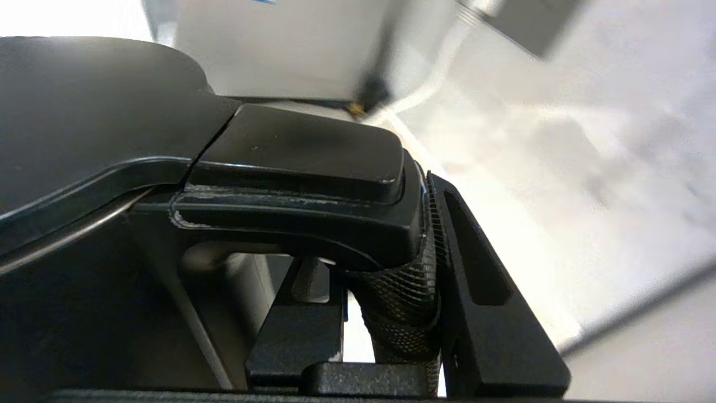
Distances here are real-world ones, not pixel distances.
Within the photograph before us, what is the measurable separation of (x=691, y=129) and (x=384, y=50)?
0.461 meters

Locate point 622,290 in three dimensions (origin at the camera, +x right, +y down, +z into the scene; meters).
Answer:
(0.320, 0.105, 0.444)

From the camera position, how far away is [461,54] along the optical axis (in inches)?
22.67

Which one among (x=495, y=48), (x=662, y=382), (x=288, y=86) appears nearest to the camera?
(x=662, y=382)

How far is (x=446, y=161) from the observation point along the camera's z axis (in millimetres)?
618

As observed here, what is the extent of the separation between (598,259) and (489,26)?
1.177ft

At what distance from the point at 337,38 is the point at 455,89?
0.209 metres

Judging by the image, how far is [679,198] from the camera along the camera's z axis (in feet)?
1.278

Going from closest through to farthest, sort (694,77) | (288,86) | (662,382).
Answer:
1. (694,77)
2. (662,382)
3. (288,86)

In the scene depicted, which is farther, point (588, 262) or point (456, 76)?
point (456, 76)

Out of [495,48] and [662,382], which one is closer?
[662,382]

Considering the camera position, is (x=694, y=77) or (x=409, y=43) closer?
(x=694, y=77)

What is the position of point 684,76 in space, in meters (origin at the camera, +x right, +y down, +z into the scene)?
(0.324, -0.129, 0.363)

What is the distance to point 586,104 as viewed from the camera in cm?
44.6

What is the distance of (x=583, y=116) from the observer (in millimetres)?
450

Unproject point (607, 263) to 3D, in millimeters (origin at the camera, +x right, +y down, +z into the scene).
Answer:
(308, 72, 453)

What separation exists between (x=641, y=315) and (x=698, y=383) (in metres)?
0.077

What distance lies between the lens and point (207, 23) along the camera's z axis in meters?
0.472

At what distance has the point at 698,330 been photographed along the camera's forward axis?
385mm

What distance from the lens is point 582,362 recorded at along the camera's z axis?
1.611ft

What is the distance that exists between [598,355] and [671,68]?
0.354m

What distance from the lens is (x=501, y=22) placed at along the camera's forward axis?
20.39 inches

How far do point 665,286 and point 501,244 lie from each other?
195 millimetres
